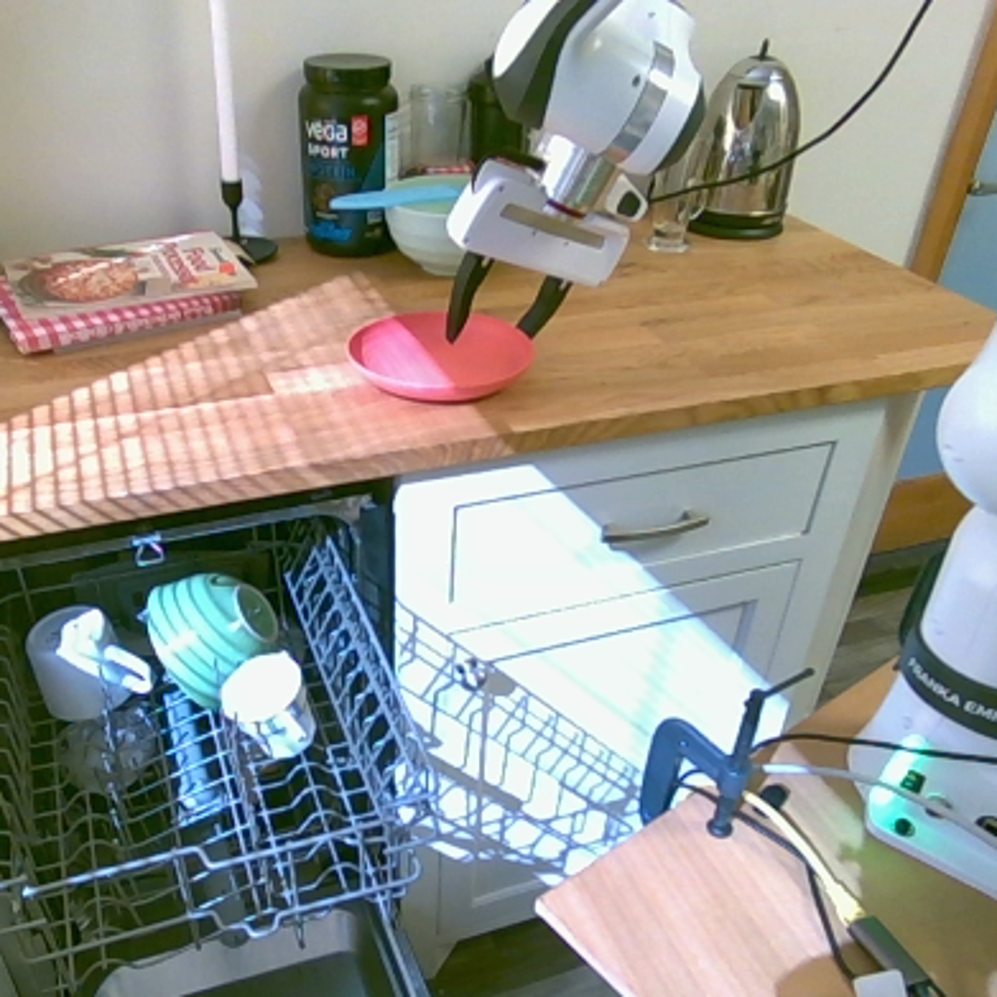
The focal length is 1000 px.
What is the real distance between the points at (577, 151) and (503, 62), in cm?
13.6
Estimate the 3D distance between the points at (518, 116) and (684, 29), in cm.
16.6
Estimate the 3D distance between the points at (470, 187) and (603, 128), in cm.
15.2
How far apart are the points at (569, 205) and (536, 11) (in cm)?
20.1
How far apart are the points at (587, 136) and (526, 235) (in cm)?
14.4
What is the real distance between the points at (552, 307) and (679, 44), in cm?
27.9
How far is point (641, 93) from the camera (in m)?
0.806
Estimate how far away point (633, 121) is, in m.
0.814
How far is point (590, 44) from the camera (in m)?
0.785
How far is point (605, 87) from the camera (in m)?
0.799
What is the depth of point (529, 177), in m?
0.943
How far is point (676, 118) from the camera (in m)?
0.814
